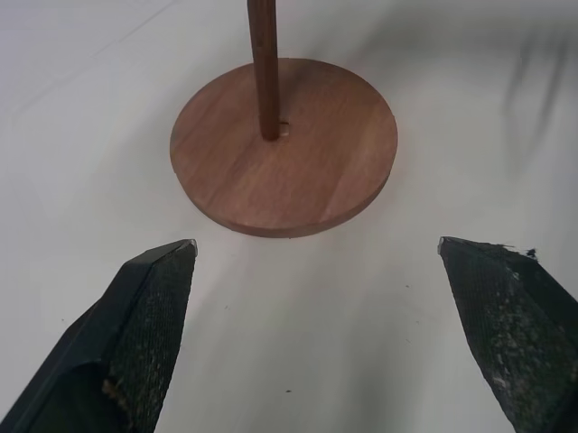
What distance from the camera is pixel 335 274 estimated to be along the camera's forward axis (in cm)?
17.9

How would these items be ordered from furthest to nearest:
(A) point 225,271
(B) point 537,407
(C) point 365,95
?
(C) point 365,95 → (A) point 225,271 → (B) point 537,407

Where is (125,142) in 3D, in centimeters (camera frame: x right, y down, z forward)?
(-10.9, -5.0, 23.5)

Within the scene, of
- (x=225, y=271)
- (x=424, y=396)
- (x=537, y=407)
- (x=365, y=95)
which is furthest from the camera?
(x=365, y=95)

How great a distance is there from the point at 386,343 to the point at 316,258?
5.3 centimetres

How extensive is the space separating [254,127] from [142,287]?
0.526 ft

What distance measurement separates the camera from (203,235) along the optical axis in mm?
194

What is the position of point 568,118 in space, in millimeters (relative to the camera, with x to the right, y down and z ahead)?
(181, -65, 227)

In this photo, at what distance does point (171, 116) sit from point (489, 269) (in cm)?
22.4

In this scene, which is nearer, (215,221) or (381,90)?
(215,221)

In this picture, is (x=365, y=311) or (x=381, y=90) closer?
(x=365, y=311)

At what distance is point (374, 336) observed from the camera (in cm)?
16.0

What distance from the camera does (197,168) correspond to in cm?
20.0

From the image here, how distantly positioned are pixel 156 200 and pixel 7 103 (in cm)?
16.1

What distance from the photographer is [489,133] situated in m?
0.224

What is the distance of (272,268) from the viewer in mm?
183

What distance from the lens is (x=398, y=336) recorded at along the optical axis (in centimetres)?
15.9

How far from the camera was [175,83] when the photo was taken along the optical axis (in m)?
0.263

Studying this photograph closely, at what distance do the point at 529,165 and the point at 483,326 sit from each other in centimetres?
17.3

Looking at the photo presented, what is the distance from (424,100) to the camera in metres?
0.246

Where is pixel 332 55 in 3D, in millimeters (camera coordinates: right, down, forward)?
(34, -127, 274)

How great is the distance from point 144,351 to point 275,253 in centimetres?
12.1
